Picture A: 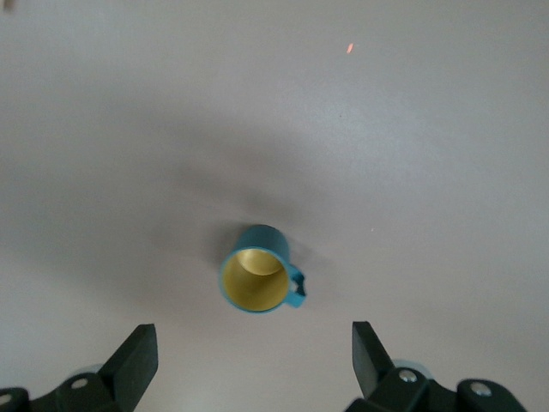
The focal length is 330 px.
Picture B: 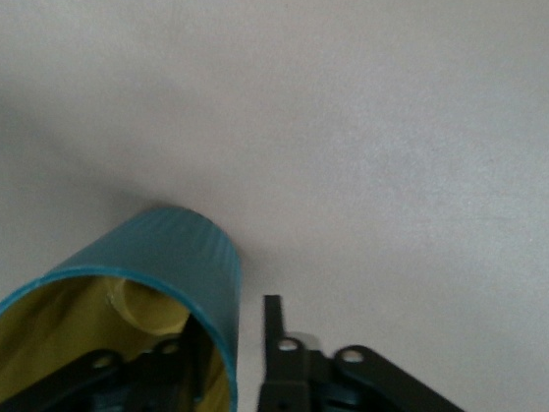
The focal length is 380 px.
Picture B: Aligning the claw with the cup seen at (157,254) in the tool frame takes 3 centimetres to the left and 3 centimetres up.
